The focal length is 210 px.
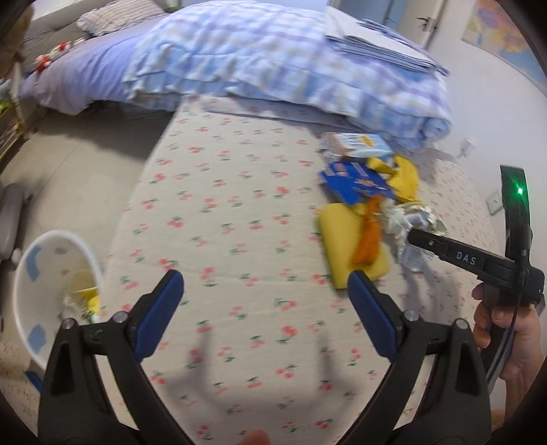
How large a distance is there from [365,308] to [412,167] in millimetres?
333

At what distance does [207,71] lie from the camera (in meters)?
0.30

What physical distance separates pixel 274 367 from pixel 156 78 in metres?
0.50

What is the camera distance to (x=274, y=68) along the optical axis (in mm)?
273

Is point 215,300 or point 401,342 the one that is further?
point 215,300

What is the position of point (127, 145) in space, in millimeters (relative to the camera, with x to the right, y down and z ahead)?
(-536, -272, 657)

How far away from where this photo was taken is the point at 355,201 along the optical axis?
214 millimetres

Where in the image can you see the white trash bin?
(44, 274)

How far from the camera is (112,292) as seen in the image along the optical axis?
15.5cm

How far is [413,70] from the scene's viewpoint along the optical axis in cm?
23.7

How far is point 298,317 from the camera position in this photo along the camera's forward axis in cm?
17.7

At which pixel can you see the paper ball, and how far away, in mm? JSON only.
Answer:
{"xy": [410, 223], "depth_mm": 199}

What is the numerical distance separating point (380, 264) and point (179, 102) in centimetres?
53.0

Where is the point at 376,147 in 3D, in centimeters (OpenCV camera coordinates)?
(17.2, -10.5, 28.2)

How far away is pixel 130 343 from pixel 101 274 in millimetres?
164

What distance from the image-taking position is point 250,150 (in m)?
0.28

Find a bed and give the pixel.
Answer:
(79, 75)

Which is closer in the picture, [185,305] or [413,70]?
[185,305]

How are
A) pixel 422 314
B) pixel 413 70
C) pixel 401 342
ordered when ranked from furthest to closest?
pixel 413 70, pixel 422 314, pixel 401 342

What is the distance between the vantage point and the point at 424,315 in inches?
7.43
